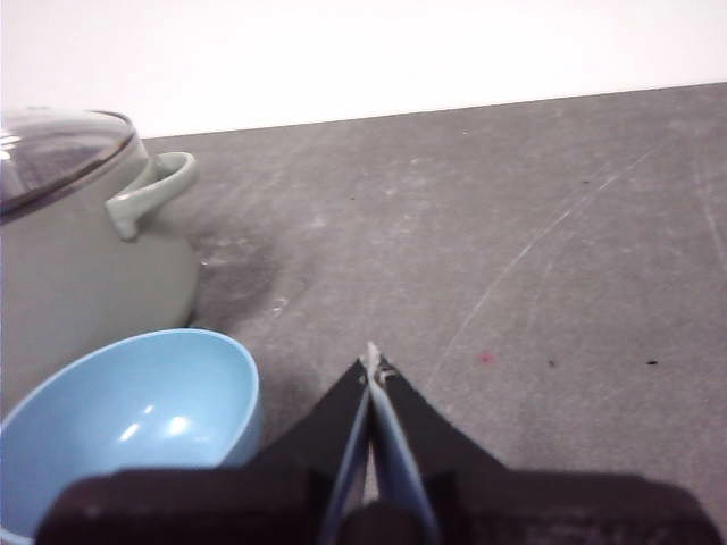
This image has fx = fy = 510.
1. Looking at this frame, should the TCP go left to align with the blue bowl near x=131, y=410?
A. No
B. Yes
B. Yes
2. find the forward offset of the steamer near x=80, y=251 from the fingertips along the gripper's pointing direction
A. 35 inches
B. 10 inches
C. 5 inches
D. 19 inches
C. 5 inches
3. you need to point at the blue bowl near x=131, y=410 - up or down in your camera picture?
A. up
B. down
B. down
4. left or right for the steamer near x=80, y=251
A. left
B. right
A. left
